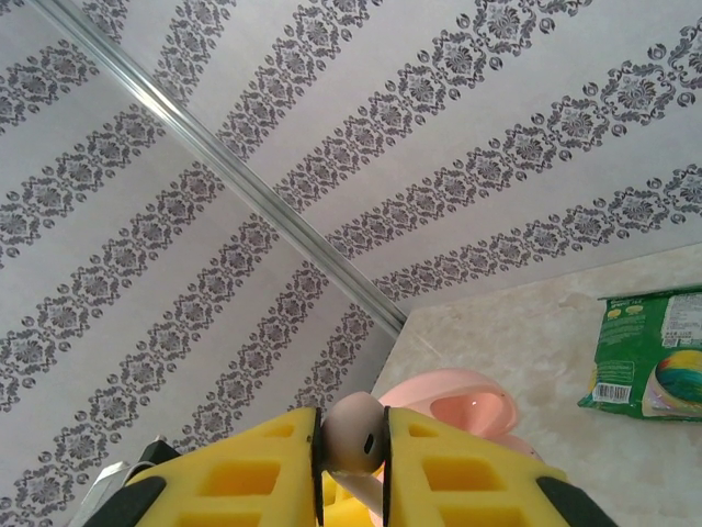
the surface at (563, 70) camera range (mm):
434
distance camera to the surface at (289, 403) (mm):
767
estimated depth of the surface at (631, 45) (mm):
392
